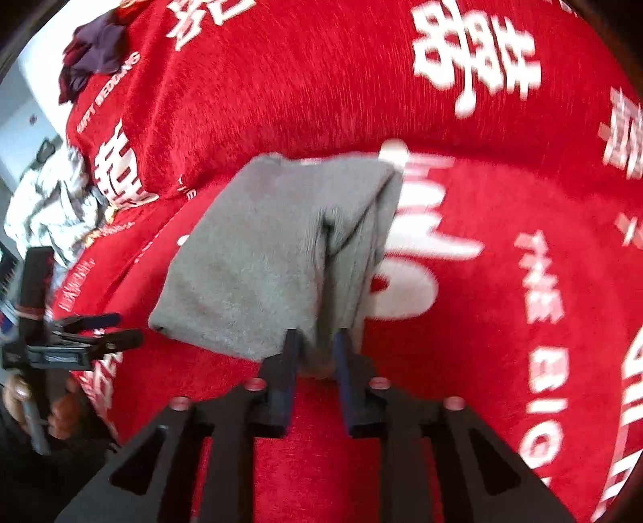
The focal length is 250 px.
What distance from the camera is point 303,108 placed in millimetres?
287

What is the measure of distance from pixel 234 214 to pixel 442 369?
0.780 feet

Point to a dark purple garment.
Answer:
(93, 48)

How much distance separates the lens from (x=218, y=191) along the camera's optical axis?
1.448 ft

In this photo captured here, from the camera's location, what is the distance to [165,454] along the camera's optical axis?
44mm

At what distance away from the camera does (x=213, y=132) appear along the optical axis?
354 mm

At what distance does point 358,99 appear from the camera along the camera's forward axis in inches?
10.05

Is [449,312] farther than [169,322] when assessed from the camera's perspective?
No

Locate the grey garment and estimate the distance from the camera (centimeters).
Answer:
[261,257], 19.8 centimeters

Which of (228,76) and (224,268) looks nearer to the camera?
(224,268)

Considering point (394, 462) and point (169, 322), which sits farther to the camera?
point (169, 322)

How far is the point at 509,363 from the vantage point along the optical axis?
122 millimetres

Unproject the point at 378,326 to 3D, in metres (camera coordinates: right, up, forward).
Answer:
(0.045, -0.036, 0.171)

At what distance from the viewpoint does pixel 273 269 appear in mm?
186

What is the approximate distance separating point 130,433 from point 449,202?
0.427 meters

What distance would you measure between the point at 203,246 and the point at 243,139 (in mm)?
231

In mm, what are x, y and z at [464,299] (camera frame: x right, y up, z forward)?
(112, -18, 162)

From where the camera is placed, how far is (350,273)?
0.182 m

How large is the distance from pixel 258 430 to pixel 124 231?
704mm
